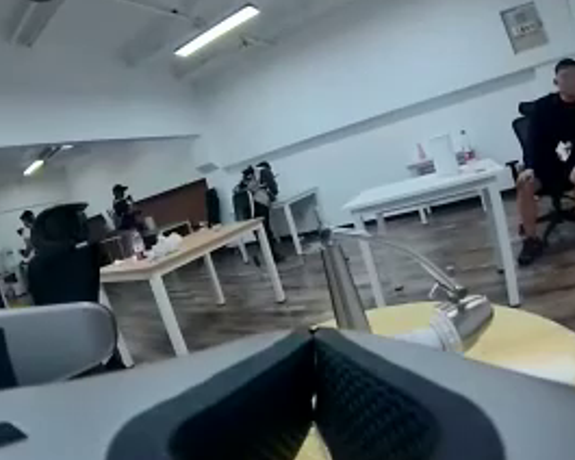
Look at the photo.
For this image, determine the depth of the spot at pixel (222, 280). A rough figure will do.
About 13 feet
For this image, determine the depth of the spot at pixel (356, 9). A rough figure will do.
About 13 feet
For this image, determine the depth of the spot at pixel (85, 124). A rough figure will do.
About 13 feet
